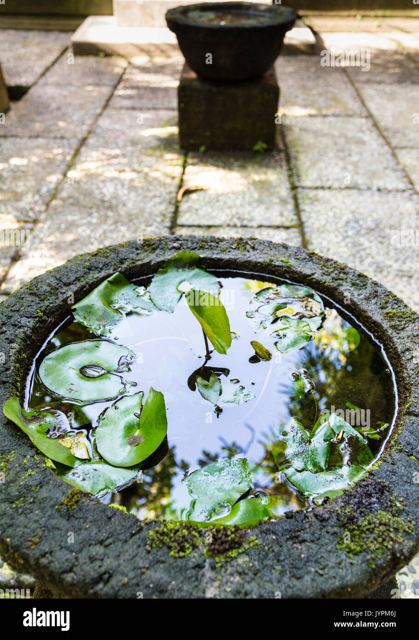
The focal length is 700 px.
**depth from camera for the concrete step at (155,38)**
2.32 metres.

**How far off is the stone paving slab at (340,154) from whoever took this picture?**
The depth is 1.75 metres.

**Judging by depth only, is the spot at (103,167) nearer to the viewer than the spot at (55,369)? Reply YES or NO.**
NO

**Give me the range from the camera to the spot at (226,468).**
Estimated at 0.90 metres.

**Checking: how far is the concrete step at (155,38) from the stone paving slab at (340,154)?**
The distance is about 0.92 metres.

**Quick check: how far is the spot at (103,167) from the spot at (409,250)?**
Around 0.74 metres, point to point.

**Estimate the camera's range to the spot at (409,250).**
1.44 metres or so.

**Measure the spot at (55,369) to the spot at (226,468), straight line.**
Looks like 0.27 metres.

